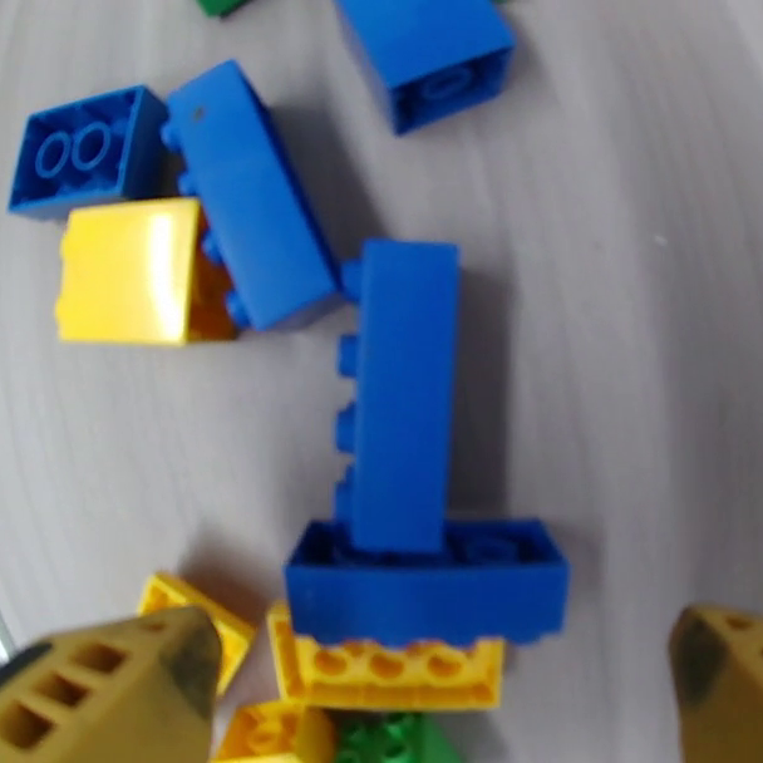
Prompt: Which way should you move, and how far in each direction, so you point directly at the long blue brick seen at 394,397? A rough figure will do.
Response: Left 13 mm, up 35 mm.

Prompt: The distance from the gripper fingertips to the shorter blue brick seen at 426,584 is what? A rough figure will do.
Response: 20 mm.

